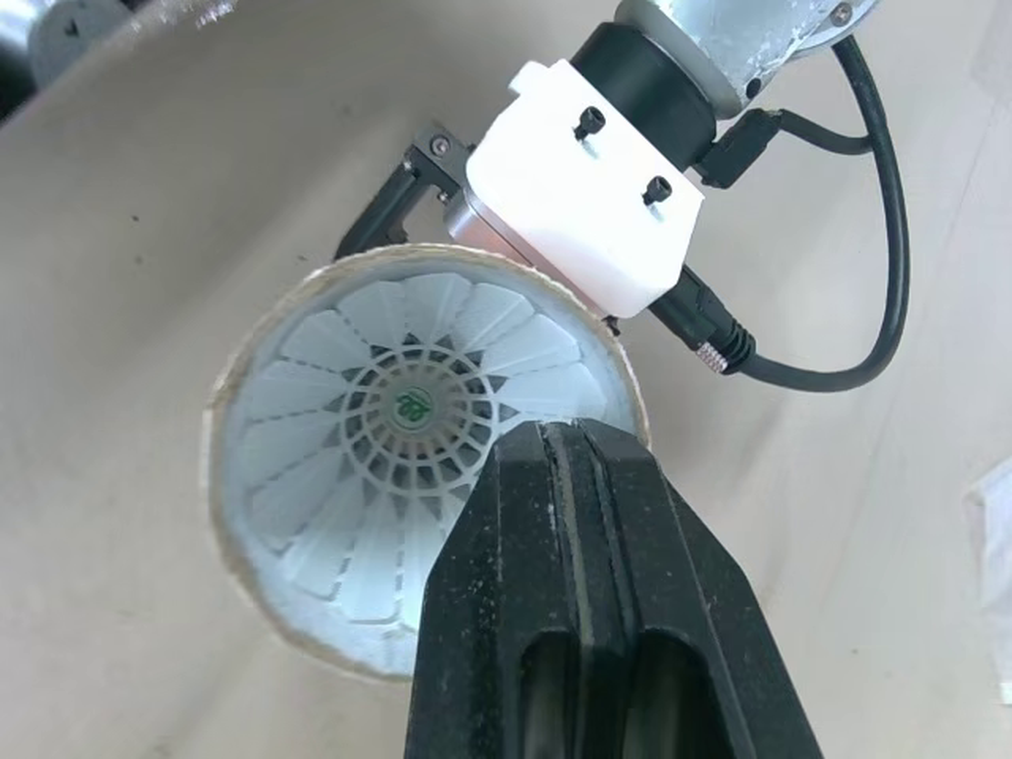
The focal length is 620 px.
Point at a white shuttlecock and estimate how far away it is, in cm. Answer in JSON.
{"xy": [359, 410], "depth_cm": 12.7}
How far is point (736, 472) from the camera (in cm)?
28.0
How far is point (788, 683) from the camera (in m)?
0.056
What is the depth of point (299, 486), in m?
0.110
